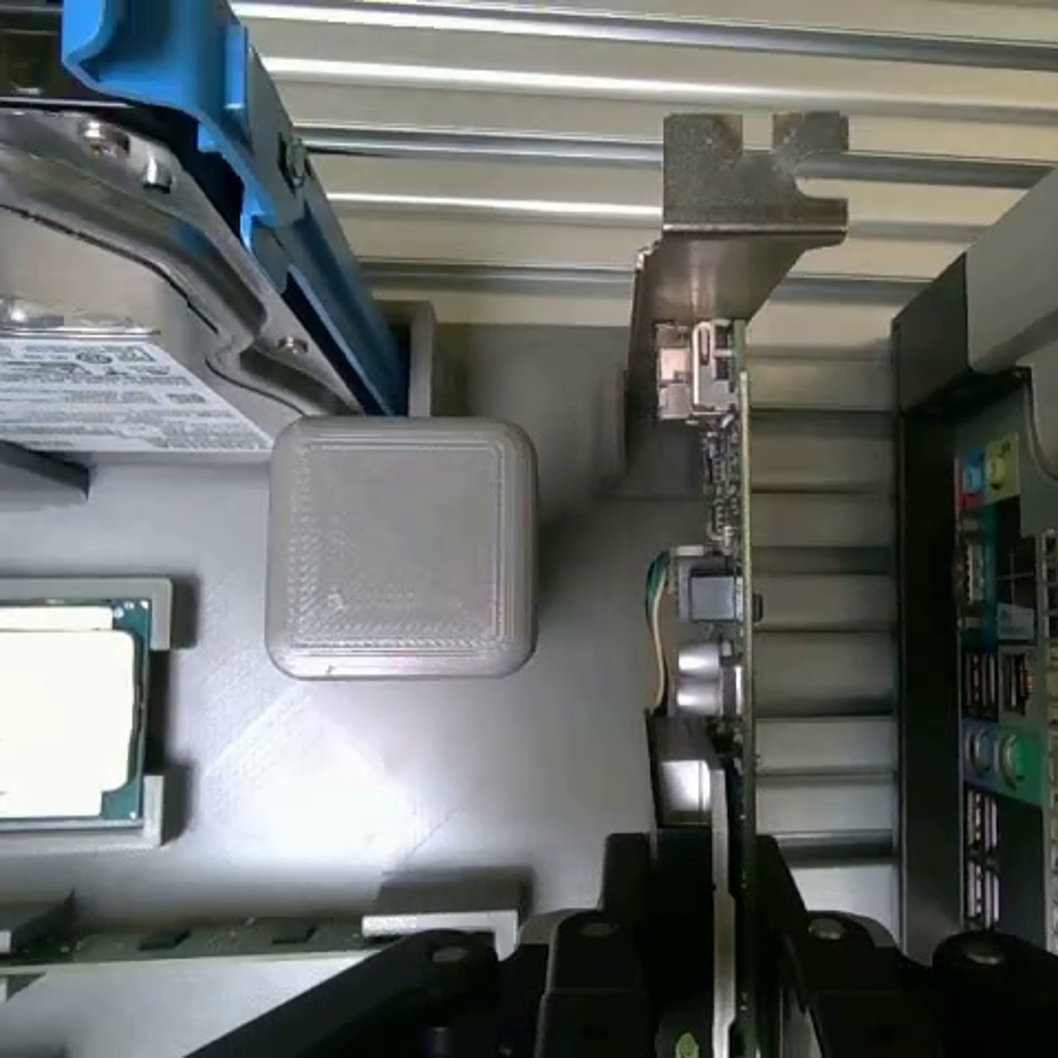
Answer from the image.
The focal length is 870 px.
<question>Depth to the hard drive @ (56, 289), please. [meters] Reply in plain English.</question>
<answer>From where the picture was taken, the hard drive @ (56, 289) is about 0.114 m away.</answer>
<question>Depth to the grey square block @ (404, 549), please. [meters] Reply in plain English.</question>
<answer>From where the picture was taken, the grey square block @ (404, 549) is about 0.091 m away.</answer>
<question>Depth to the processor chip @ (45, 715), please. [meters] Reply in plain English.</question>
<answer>From where the picture was taken, the processor chip @ (45, 715) is about 0.202 m away.</answer>
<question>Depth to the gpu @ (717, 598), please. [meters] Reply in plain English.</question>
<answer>From where the picture was taken, the gpu @ (717, 598) is about 0.131 m away.</answer>
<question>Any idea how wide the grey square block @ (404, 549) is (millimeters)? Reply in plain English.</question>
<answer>The grey square block @ (404, 549) has a width of 28 mm.</answer>
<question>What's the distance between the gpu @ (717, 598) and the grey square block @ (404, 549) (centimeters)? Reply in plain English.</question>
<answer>The gpu @ (717, 598) and the grey square block @ (404, 549) sit about 5.5 cm from each other.</answer>
